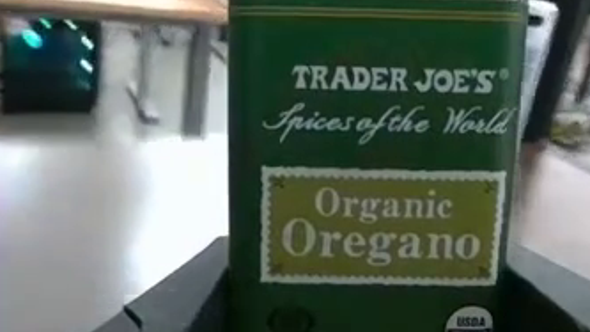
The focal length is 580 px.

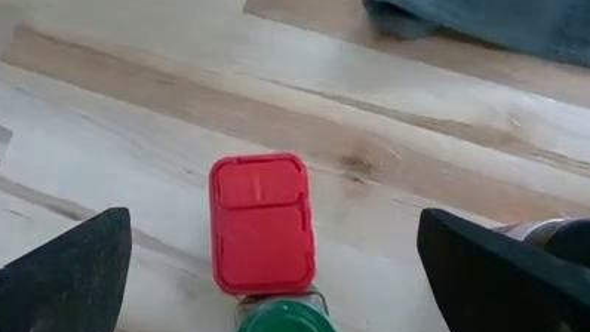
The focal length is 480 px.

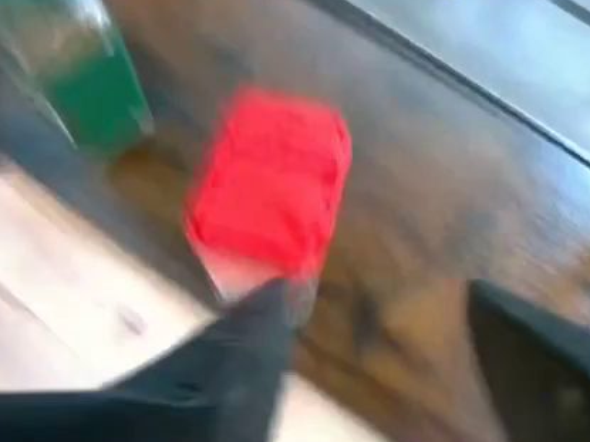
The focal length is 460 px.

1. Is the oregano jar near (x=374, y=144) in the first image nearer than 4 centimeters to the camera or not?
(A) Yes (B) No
(B)
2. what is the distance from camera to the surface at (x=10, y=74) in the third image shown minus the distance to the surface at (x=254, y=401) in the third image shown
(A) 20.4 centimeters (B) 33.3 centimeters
(A)
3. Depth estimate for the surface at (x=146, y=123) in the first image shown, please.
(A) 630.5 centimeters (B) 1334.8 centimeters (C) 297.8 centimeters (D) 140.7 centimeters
(C)
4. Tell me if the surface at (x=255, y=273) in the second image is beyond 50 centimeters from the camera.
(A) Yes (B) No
(B)
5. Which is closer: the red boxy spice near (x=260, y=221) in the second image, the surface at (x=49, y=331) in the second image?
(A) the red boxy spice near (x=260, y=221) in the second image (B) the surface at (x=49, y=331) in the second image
(B)
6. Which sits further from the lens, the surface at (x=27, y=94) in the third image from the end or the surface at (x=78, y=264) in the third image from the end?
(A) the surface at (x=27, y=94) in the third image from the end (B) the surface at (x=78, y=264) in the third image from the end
(A)
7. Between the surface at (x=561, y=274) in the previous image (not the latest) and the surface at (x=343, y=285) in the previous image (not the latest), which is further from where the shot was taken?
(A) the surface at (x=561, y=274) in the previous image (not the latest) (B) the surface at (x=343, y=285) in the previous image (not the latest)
(B)
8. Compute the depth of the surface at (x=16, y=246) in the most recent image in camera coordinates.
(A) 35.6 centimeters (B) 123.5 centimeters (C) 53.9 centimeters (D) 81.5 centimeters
(A)
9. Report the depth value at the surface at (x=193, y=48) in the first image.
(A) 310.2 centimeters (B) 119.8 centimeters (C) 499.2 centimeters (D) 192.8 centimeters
(D)
